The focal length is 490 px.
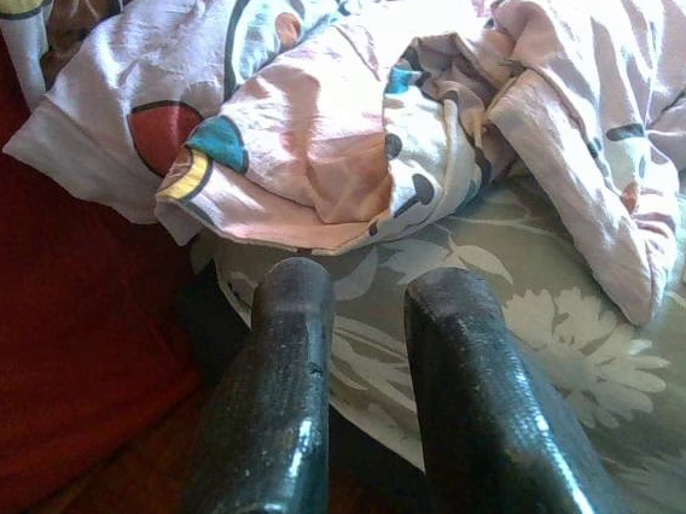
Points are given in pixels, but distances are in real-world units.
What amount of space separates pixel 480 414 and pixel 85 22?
433mm

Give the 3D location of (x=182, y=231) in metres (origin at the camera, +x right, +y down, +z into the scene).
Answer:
(-0.124, -0.020, 0.374)

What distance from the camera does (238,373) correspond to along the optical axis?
2.63 inches

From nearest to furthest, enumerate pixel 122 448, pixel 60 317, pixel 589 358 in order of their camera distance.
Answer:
pixel 589 358 → pixel 60 317 → pixel 122 448

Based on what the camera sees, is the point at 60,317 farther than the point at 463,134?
Yes

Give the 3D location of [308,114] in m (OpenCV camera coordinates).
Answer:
(-0.026, -0.105, 0.360)

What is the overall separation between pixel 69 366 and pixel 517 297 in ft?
1.53

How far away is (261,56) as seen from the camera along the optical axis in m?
0.39

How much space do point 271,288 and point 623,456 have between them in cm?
32.9

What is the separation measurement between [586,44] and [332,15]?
222 millimetres

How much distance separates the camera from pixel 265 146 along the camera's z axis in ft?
1.14

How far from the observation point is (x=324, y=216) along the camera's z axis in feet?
1.10

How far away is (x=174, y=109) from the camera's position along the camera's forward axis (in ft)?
1.19

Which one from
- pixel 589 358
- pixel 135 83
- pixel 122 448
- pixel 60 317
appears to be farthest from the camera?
pixel 122 448

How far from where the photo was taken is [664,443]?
30.1 cm

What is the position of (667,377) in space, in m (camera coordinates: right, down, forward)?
(0.195, 0.072, 0.295)

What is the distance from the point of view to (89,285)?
511 mm

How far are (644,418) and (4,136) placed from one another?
1.619ft

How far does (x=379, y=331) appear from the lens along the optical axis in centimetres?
37.4

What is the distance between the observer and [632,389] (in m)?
0.30

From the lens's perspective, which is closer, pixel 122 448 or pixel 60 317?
pixel 60 317

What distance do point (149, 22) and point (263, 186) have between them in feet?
0.54

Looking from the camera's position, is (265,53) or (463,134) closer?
(463,134)
